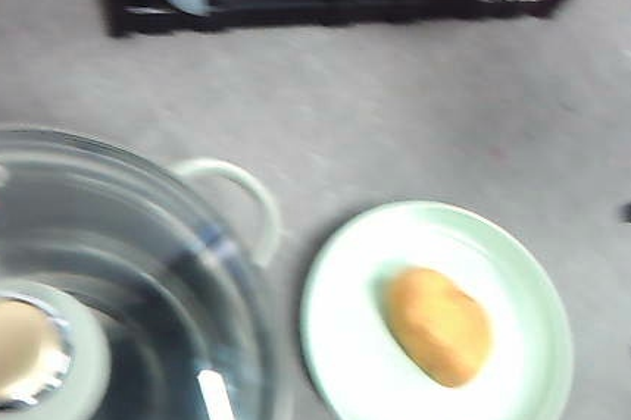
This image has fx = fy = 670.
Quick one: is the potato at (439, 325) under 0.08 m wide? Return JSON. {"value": true}
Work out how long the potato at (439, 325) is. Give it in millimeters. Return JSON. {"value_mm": 86}
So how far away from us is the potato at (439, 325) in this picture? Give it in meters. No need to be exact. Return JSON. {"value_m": 0.46}
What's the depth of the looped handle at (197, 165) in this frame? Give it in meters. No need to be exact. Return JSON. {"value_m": 0.37}
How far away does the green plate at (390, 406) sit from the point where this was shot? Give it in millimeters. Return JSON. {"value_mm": 482}
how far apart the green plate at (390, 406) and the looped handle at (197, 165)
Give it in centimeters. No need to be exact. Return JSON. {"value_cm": 23}
